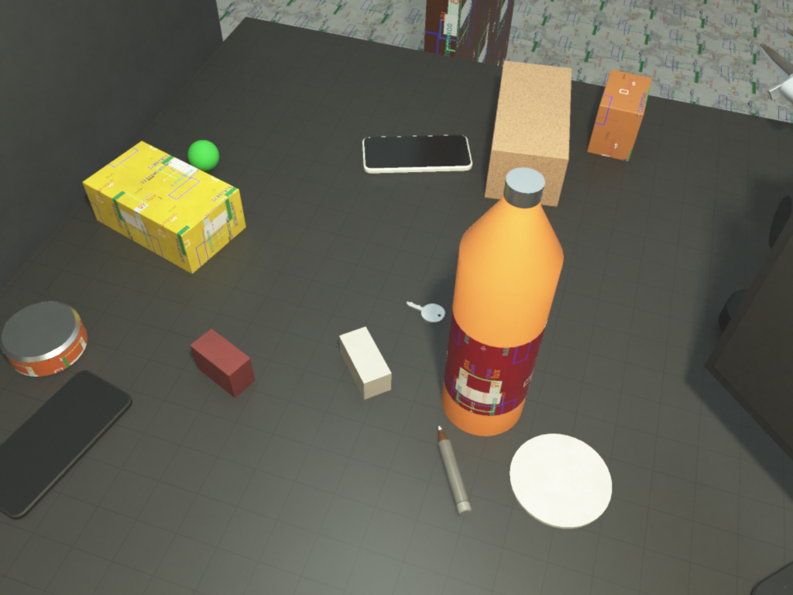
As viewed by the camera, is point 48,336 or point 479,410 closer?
point 479,410

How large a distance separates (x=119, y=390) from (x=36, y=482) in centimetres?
12.1

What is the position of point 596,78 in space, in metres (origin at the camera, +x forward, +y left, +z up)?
(2.548, -0.685, 0.749)

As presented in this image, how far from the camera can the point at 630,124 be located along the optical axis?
40.67 inches

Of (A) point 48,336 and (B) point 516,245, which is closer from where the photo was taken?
(B) point 516,245

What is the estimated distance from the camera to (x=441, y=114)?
45.02 inches

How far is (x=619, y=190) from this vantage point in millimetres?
1037

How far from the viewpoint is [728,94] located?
98.58 inches

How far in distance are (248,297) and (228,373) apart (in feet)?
0.48

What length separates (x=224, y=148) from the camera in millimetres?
1080

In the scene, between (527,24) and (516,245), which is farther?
(527,24)

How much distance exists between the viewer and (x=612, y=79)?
107.0 centimetres

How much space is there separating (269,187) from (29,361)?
1.269 ft

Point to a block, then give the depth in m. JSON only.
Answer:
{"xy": [223, 362], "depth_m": 0.783}

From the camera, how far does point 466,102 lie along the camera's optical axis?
1164 millimetres

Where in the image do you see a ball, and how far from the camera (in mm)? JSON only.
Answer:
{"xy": [203, 155], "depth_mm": 1014}

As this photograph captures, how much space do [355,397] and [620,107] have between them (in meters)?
0.56

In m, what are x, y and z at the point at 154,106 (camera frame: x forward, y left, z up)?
(1.226, 0.398, 0.314)

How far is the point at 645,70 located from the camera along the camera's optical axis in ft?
8.48
